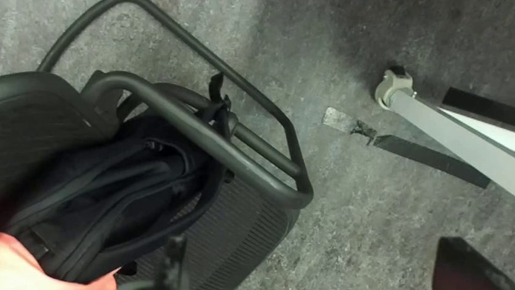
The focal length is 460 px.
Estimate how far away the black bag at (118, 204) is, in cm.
55.9
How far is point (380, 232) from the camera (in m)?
1.48
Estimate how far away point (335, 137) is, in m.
1.34
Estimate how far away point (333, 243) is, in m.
1.49
